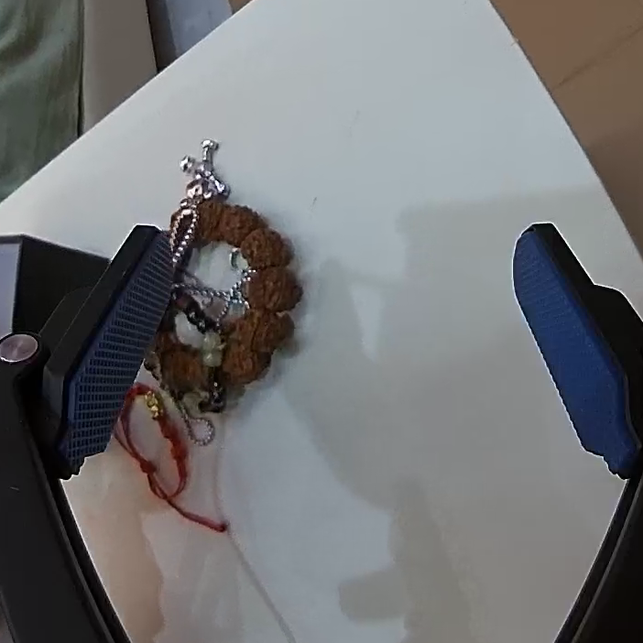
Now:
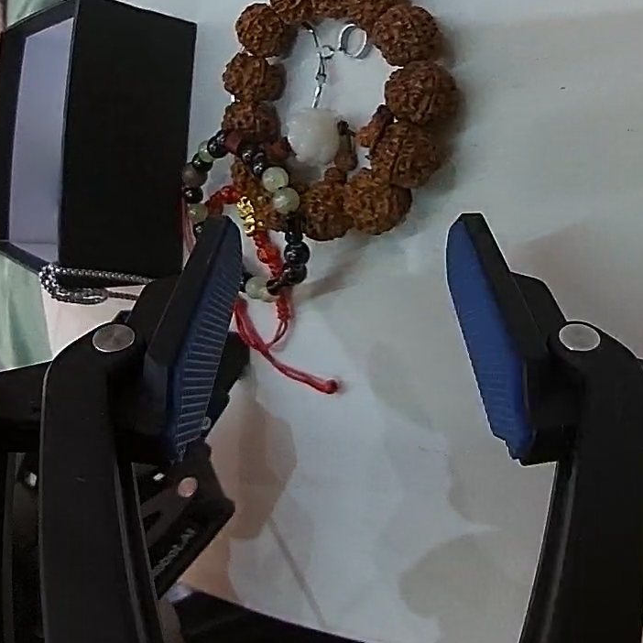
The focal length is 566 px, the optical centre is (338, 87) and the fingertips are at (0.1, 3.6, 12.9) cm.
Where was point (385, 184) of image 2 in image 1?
[247, 349]
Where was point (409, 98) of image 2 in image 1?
[265, 293]
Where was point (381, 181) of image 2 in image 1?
[245, 348]
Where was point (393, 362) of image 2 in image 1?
[264, 503]
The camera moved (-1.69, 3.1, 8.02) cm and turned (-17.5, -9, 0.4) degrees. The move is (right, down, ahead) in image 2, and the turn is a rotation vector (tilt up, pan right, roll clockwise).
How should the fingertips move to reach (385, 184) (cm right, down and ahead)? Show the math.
In image 1: (247, 349)
Lens distortion: too large to triangulate
Depth by eye ≈ 15.5 cm
Right of the camera = (x - centre x) · depth / focal length = (385 - 338) · 15.5 / 566 = 1.3 cm
Down from the camera = (y - centre y) · depth / focal length = (184 - 87) · 15.5 / 566 = 2.7 cm
Offset = (right, down, depth) - fingertips = (1.3, 2.7, 15.5) - (0.1, 3.6, 12.9) = (1.2, -0.9, 2.6) cm
Is that point where the fingertips would close? no
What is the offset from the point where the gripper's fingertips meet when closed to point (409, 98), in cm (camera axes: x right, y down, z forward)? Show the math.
In image 1: (265, 293)
Lens distortion: too large to triangulate
Depth by eye ≈ 15.2 cm
Right of the camera = (x - centre x) · depth / focal length = (409 - 338) · 15.2 / 566 = 1.9 cm
Down from the camera = (y - centre y) · depth / focal length = (98 - 87) · 15.2 / 566 = 0.3 cm
Offset = (right, down, depth) - fingertips = (1.9, 0.3, 15.2) - (0.1, 3.6, 12.9) = (1.8, -3.3, 2.3) cm
Is that point where the fingertips would close? no
